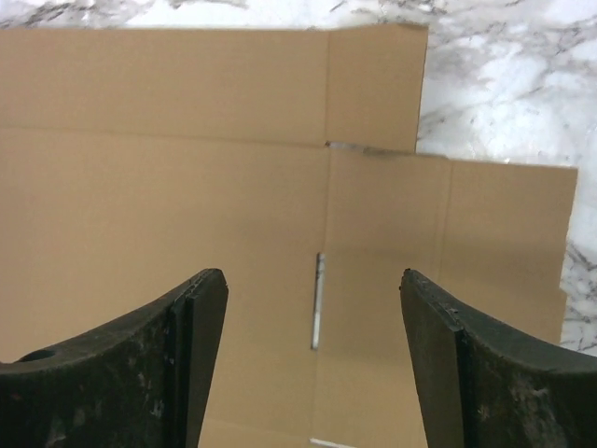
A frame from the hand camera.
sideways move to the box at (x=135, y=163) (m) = 0.115 left
